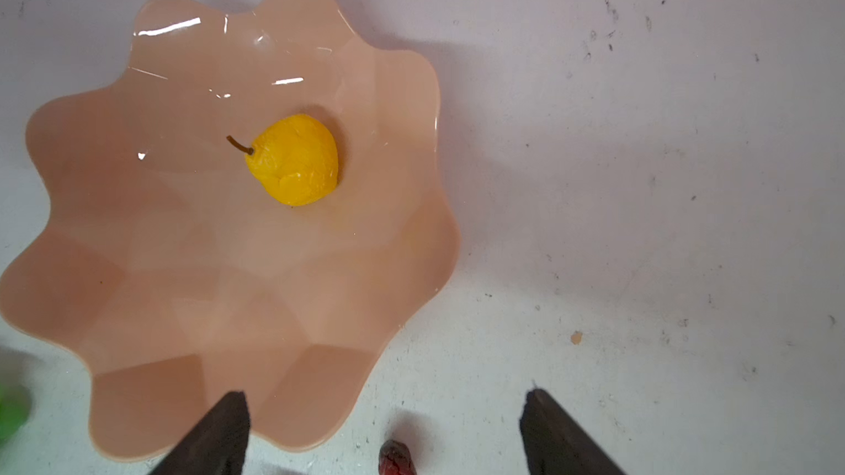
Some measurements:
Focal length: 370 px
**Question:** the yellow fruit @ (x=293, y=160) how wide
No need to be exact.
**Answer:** About 5 centimetres

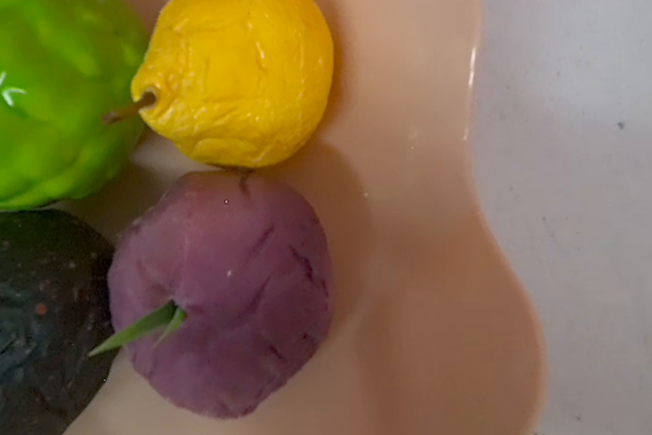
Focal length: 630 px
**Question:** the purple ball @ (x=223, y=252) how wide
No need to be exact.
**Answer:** About 6 centimetres

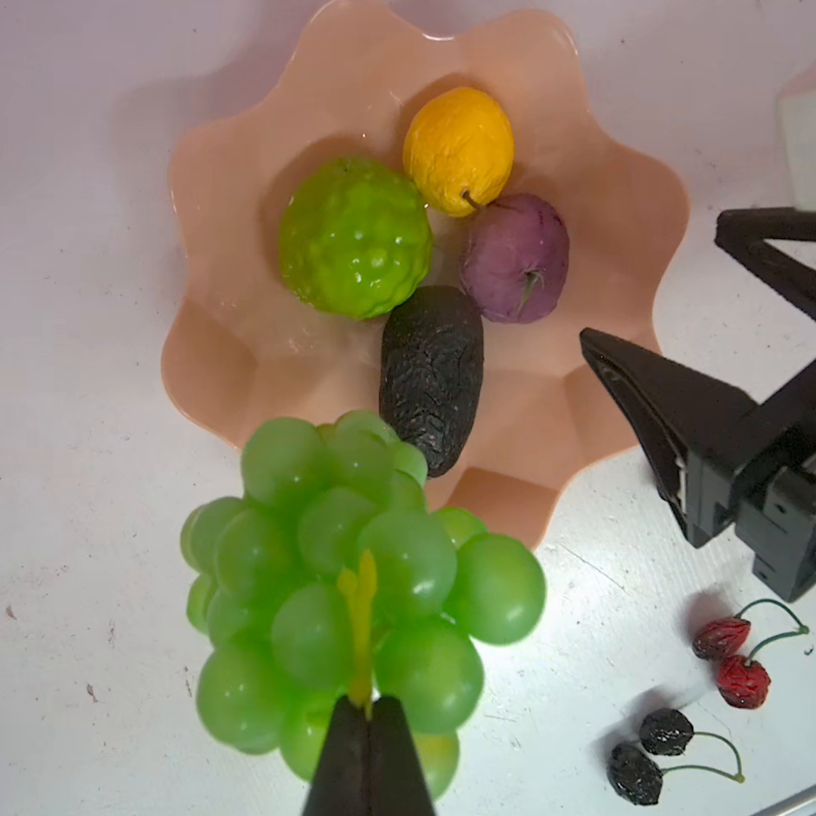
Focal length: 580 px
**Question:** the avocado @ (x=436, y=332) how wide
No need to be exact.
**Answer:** About 5 centimetres

